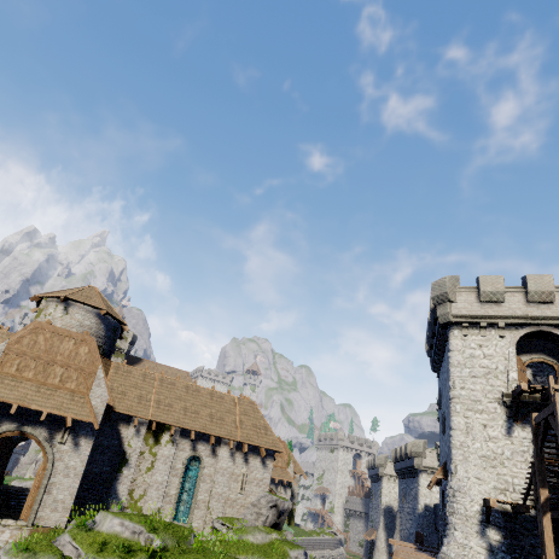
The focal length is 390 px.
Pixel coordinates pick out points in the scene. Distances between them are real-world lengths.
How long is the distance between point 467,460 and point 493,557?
4.60 metres

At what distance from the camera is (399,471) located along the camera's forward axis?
5238cm

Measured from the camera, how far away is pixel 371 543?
62.8 meters

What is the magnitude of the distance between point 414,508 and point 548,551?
36.5 meters

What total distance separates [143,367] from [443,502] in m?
52.3

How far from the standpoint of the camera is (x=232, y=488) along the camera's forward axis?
915 inches

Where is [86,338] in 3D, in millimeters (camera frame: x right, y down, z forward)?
(-10447, 3270, 19762)

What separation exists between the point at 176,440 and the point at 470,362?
61.8ft

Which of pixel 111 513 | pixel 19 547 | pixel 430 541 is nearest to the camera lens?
pixel 19 547

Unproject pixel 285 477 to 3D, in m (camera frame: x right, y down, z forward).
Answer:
(0.58, 23.10, 42.76)

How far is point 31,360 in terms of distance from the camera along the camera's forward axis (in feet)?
59.7

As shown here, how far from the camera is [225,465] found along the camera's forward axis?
23409 mm

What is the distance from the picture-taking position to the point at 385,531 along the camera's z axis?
191 feet

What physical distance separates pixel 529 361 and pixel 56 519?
27951 millimetres

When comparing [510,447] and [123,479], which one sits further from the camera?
[510,447]

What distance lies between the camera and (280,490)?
4247 cm

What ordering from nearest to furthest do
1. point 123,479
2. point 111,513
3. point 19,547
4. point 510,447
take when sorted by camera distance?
point 19,547, point 111,513, point 123,479, point 510,447

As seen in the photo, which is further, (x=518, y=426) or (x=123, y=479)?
(x=518, y=426)

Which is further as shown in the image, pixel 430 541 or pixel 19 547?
pixel 430 541

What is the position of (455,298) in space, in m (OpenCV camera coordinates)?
(11.47, 1.50, 26.52)

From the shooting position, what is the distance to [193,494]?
22.3m

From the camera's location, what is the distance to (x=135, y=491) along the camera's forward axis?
2056 cm

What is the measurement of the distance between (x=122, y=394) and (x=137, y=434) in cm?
259
